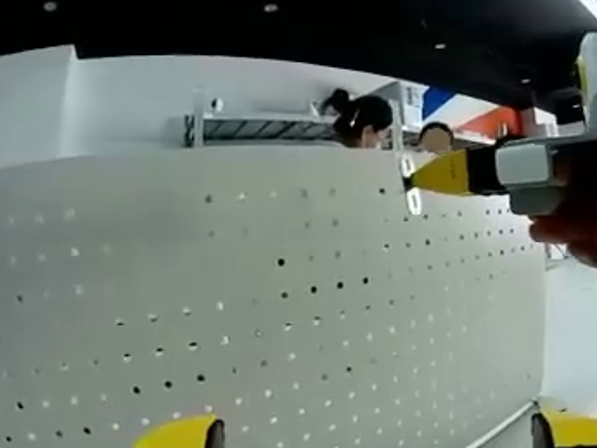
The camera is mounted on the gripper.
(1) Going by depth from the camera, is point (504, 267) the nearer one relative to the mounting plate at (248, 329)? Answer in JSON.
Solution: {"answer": false}
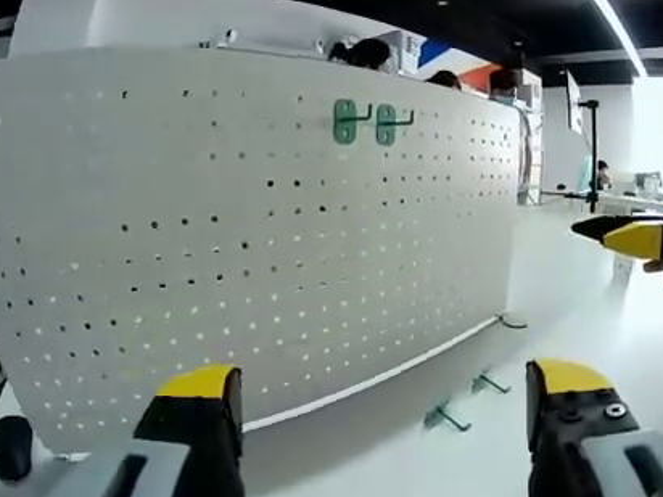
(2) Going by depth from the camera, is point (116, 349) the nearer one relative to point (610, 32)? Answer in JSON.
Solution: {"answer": true}
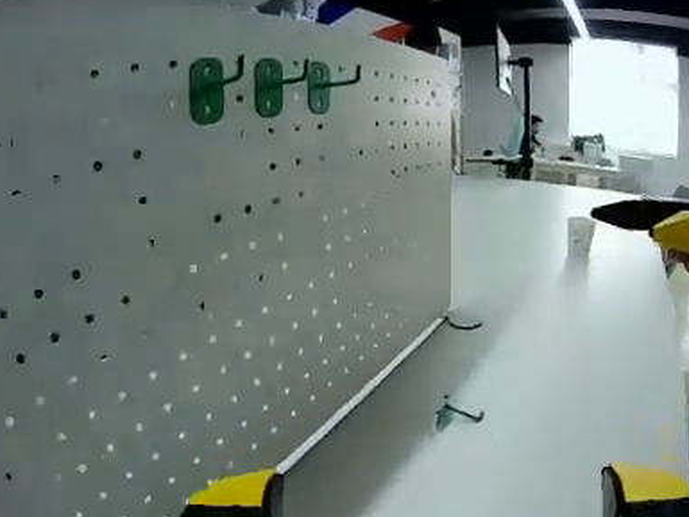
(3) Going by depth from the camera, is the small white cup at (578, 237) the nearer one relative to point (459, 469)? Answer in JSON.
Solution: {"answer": false}
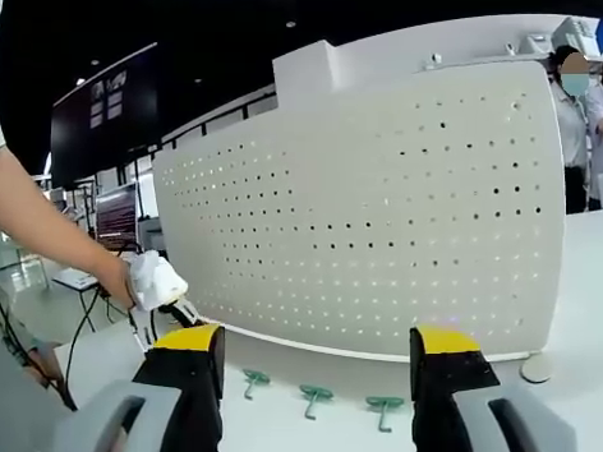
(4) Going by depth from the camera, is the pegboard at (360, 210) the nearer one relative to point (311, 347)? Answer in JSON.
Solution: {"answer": true}
